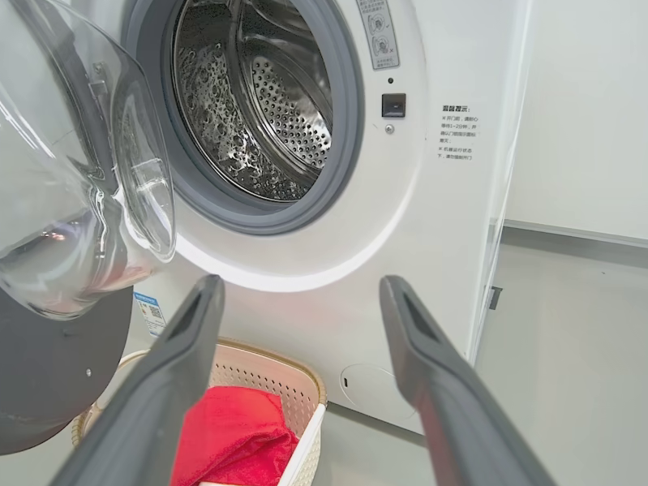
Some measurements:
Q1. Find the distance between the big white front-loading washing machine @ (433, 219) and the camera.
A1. 387 mm.

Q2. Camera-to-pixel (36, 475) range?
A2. 522 mm.

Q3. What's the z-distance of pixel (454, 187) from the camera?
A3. 367 mm.

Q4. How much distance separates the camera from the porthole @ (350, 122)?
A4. 393 mm.

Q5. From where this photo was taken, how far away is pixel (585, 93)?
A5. 785 mm.

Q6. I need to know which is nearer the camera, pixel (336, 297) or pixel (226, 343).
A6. Pixel (336, 297).

